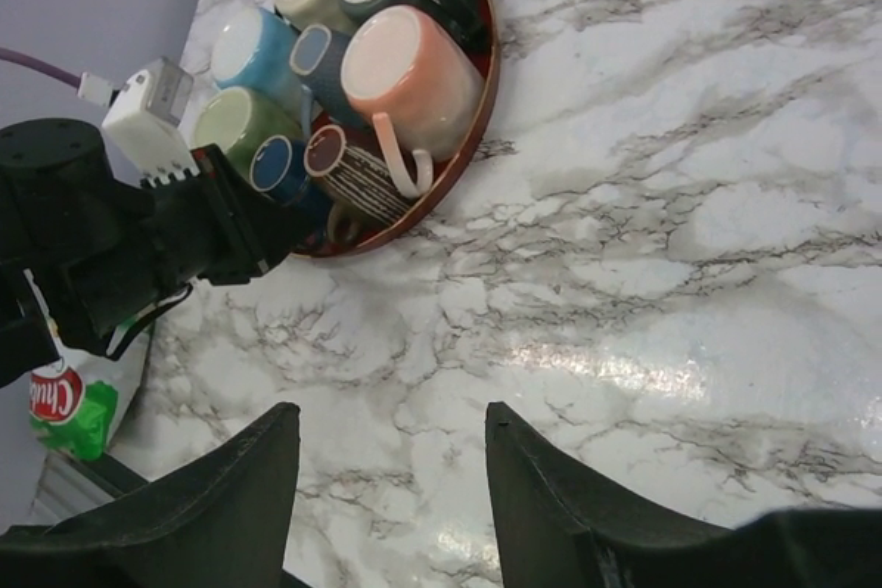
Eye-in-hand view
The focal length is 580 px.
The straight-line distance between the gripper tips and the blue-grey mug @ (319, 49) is 0.400 m.
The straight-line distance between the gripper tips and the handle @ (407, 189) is 0.325 m.
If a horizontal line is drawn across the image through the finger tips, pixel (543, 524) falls below it.
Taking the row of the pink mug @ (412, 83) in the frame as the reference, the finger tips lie below it.
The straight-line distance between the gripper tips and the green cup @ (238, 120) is 0.429 m.
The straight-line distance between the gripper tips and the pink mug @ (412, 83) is 0.319 m.
